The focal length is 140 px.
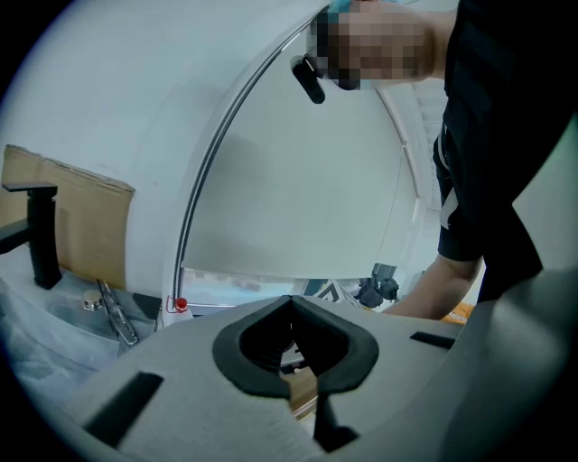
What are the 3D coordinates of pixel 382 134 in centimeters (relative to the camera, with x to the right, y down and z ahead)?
(89.4, -93.0, 101.2)

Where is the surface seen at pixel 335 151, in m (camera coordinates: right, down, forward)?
(0.263, -0.462, 0.705)

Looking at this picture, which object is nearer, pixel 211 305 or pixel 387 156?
pixel 211 305

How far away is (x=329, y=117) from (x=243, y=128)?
515 millimetres

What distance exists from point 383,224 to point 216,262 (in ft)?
5.07

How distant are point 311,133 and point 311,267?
0.73m

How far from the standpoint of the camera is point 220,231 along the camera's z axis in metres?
0.48

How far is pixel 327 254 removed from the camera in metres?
0.85

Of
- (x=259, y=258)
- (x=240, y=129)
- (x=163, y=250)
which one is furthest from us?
(x=259, y=258)

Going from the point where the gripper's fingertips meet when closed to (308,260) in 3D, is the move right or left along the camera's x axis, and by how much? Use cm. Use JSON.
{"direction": "right", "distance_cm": 9.7}

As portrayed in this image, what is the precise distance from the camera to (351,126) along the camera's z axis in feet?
2.45

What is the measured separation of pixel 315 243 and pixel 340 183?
397mm

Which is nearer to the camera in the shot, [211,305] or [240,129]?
[240,129]

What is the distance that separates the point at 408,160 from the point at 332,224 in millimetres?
2188

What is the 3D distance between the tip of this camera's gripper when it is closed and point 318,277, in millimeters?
802

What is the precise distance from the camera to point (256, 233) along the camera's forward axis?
0.56 metres

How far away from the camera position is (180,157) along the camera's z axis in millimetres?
329

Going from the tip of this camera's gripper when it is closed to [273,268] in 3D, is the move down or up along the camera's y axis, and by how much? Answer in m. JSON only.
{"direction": "down", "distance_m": 0.129}

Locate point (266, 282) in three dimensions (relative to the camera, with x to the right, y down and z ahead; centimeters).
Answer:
(-19.4, 43.8, 109.1)

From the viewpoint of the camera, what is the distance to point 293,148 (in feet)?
1.83

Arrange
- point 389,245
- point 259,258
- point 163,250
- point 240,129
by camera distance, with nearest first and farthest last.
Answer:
point 163,250
point 240,129
point 259,258
point 389,245

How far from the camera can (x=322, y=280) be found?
0.98 meters

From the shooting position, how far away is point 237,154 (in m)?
0.44

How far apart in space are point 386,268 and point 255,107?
8.850 feet

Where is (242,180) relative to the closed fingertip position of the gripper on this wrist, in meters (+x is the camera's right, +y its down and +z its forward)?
(-0.185, -0.239, 0.368)

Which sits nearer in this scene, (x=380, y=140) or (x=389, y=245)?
(x=380, y=140)

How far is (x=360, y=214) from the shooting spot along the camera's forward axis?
3.238 feet
